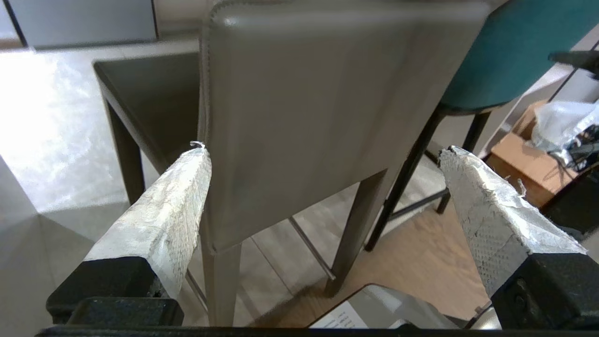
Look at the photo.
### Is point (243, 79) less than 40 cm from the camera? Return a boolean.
true

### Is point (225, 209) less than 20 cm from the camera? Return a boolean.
false

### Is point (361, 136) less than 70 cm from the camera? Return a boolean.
true

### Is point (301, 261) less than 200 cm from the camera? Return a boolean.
true

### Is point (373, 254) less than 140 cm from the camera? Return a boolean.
true

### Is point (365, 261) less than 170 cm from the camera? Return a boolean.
true

